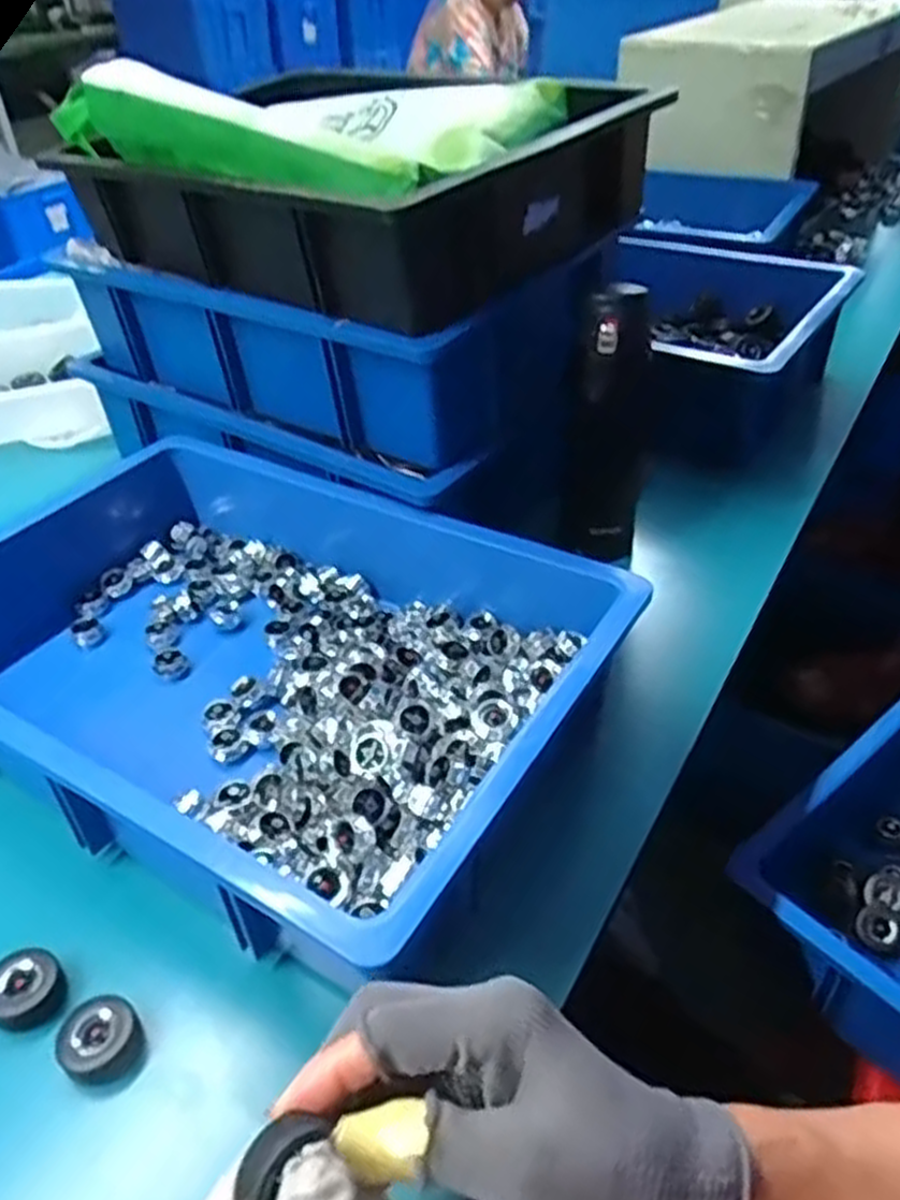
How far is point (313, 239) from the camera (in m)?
0.633
